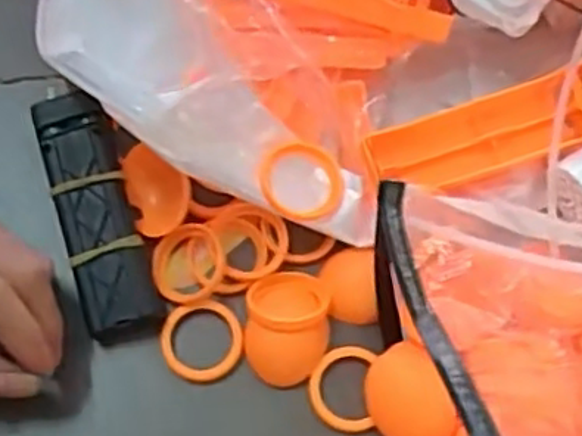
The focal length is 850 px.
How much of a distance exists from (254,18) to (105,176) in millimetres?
96

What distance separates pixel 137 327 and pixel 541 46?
238 millimetres

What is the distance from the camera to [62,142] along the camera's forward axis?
0.372 metres

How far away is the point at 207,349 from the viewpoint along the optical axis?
36.4 centimetres

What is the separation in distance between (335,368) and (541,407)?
3.29 inches

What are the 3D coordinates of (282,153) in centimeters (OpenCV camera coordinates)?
(-0.4, -2.8, 36.7)

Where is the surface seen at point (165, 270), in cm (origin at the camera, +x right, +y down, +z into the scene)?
(-5.6, 2.3, 37.7)

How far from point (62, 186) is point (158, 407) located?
0.341 ft

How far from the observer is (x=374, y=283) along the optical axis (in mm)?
368

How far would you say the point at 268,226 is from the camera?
37.9 cm

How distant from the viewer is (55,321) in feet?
1.093

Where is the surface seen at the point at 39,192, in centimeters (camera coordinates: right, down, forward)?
(-11.9, -1.2, 39.8)

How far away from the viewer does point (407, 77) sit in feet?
1.335

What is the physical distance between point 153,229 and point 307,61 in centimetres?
10.4

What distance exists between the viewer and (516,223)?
1.205 ft

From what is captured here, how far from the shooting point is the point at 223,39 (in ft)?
1.226

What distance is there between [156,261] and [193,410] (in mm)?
68

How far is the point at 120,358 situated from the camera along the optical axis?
1.204 feet
